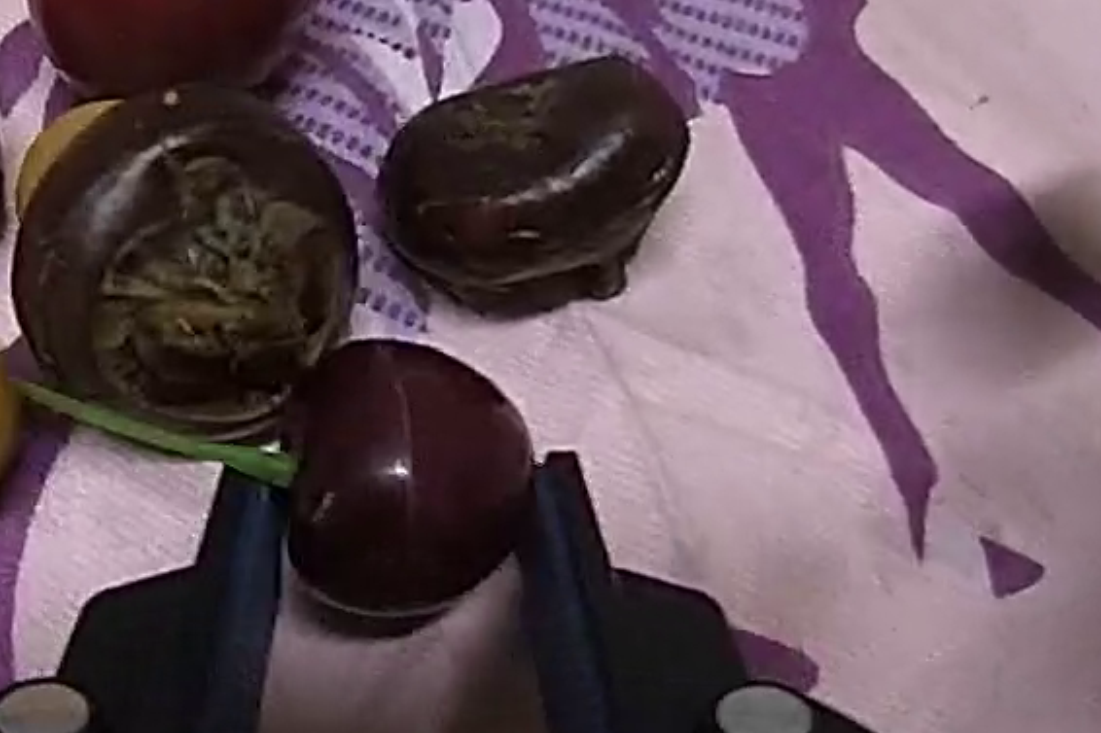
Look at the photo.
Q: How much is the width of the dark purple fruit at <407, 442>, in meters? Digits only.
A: 0.023
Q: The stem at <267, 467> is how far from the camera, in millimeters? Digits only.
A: 117
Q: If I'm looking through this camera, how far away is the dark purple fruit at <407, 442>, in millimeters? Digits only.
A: 110
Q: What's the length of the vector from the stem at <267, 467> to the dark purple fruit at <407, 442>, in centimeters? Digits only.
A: 1.6
